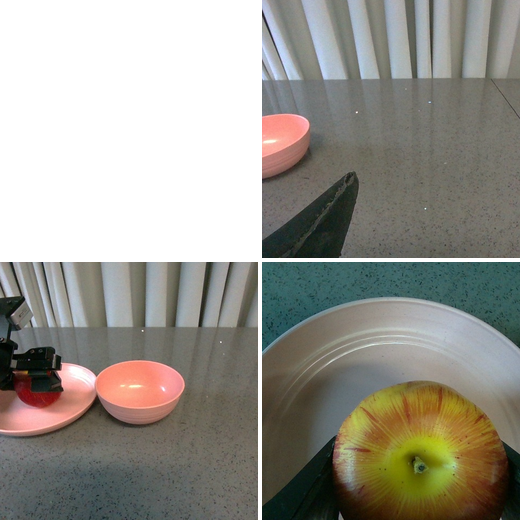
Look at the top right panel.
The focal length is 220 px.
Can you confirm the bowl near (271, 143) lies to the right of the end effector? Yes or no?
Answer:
no
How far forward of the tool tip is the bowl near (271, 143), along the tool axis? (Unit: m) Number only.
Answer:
0.241
